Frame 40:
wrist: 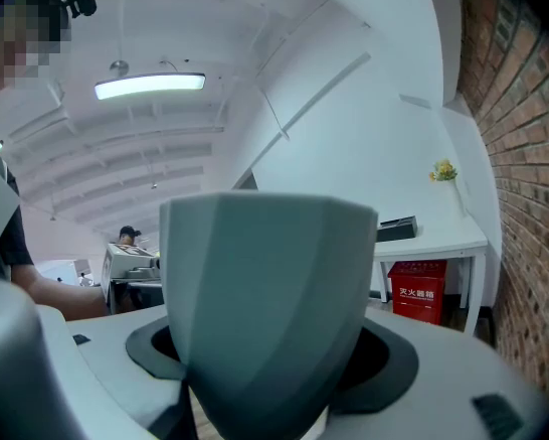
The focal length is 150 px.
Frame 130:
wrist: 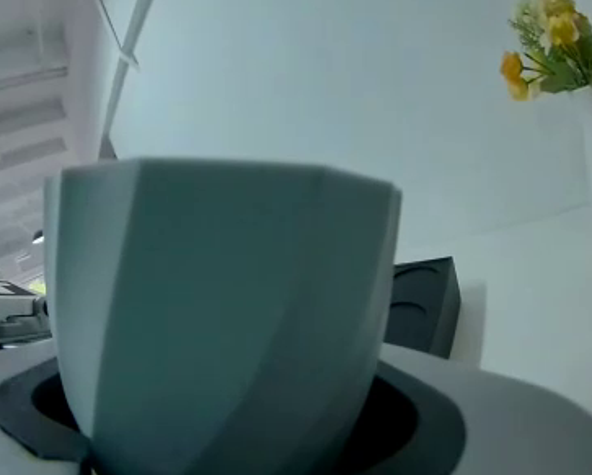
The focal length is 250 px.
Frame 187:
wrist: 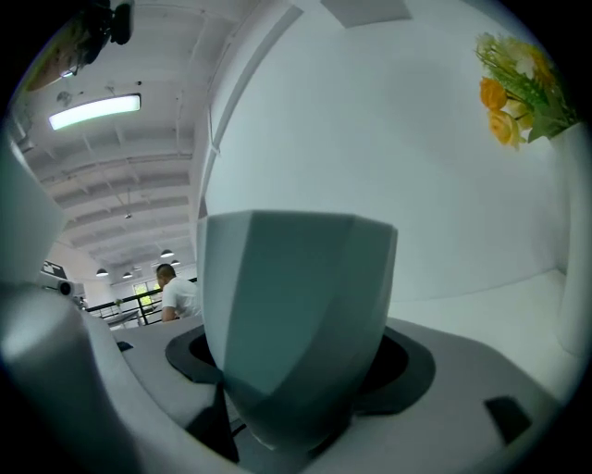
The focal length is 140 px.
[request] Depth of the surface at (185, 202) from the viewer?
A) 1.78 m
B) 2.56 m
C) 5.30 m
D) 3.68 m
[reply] D) 3.68 m
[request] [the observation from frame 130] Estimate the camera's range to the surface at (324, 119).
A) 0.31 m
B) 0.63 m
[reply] B) 0.63 m
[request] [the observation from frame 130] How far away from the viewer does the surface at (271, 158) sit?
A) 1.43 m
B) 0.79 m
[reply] B) 0.79 m
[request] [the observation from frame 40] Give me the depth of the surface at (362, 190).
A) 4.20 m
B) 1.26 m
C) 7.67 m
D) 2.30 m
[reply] B) 1.26 m
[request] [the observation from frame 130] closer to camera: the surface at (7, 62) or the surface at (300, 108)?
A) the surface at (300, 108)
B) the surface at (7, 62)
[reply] A) the surface at (300, 108)
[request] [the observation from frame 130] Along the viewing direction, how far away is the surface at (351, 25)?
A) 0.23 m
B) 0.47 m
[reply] B) 0.47 m
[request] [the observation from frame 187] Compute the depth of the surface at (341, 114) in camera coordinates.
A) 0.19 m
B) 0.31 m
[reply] B) 0.31 m
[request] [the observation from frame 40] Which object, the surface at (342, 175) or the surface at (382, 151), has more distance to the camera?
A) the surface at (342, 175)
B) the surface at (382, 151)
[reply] A) the surface at (342, 175)
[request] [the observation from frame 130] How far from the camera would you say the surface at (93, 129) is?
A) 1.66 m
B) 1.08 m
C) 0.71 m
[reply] A) 1.66 m
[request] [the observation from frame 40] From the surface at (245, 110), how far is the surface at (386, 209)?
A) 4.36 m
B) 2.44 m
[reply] B) 2.44 m
